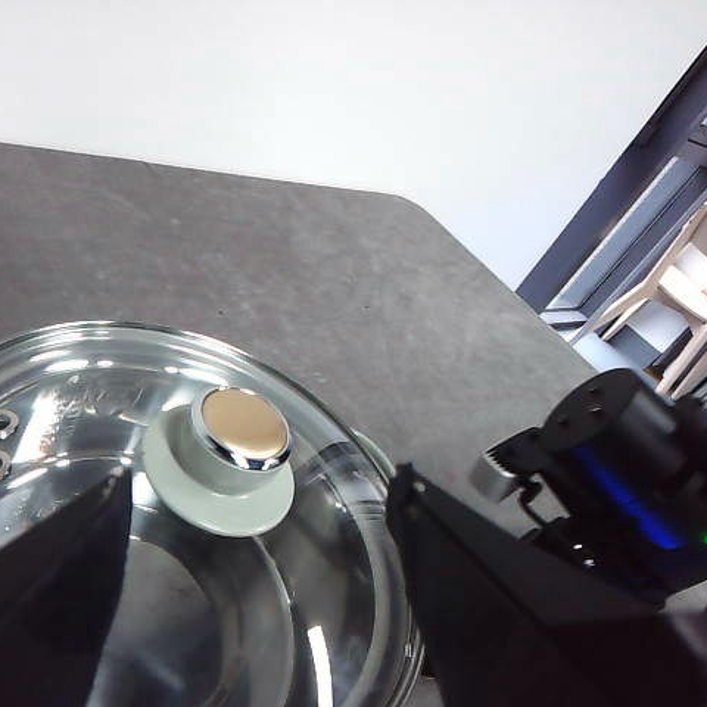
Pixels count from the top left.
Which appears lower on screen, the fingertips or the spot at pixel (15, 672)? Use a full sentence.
The spot at pixel (15, 672) is lower in the picture.

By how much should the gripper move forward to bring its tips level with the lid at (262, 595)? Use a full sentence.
Measured along the approach axis, the fingertips are short of the lid at (262, 595) by 8.0 inches.

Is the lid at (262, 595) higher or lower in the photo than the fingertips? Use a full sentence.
The lid at (262, 595) is lower in the photo.

